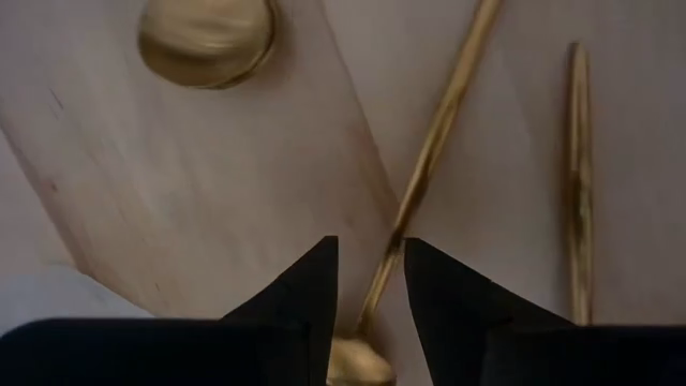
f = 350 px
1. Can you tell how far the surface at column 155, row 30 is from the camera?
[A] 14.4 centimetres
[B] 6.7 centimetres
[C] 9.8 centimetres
C
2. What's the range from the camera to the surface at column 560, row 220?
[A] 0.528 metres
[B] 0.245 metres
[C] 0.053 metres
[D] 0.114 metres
D
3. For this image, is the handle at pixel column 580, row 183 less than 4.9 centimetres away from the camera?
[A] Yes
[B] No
B
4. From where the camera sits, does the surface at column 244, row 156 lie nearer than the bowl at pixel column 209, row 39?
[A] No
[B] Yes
A
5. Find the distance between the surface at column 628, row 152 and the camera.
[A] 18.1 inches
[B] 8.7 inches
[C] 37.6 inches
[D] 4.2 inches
D
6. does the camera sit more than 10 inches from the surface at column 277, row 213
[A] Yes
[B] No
B
